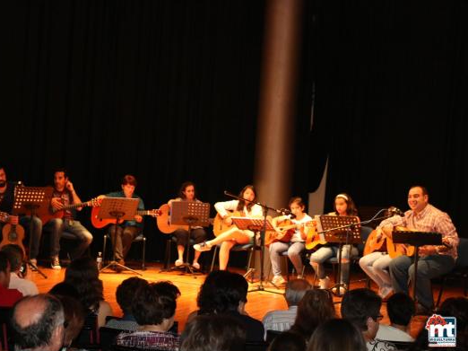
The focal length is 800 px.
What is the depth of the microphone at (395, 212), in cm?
798.4
